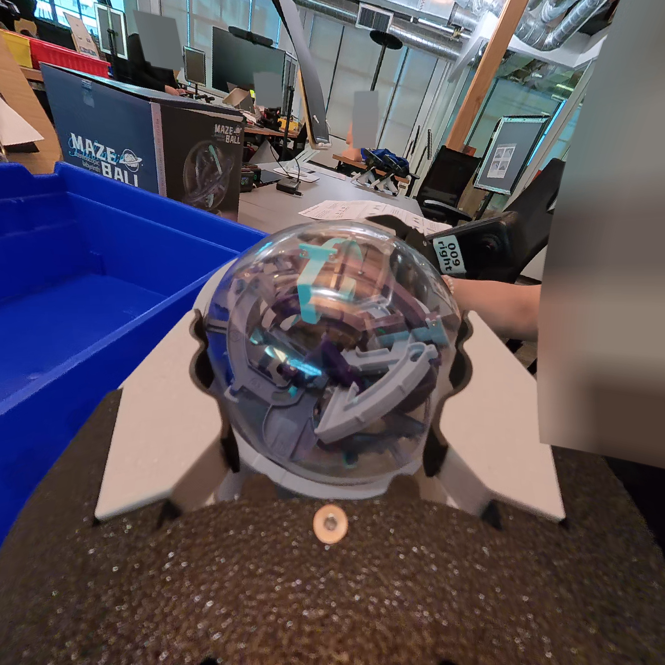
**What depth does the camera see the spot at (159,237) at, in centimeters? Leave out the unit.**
27.2

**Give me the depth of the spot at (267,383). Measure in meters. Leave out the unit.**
0.129

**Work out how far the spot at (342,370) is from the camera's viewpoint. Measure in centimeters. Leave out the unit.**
12.7

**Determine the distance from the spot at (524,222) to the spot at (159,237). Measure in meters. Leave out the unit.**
1.197

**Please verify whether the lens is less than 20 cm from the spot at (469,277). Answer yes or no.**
No.

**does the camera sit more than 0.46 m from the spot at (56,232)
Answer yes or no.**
No.

